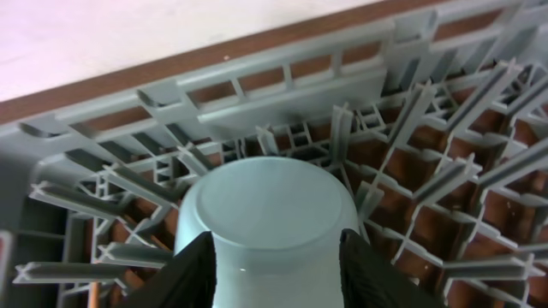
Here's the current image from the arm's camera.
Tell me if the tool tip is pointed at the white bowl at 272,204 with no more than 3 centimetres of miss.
Yes

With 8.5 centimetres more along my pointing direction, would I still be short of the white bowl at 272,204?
No

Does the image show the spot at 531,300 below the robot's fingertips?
Yes

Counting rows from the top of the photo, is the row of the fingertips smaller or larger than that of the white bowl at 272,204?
Larger

